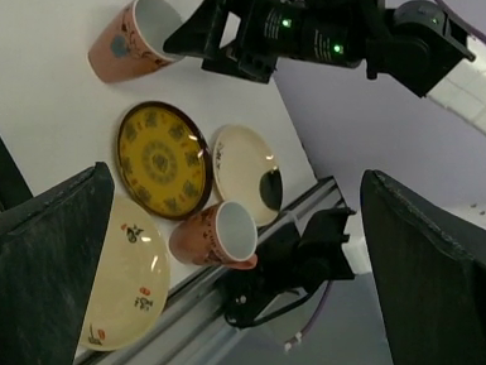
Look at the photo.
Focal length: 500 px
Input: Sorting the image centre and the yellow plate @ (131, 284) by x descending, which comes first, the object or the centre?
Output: The centre.
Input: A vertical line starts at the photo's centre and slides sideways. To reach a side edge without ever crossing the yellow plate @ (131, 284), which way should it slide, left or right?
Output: Right.
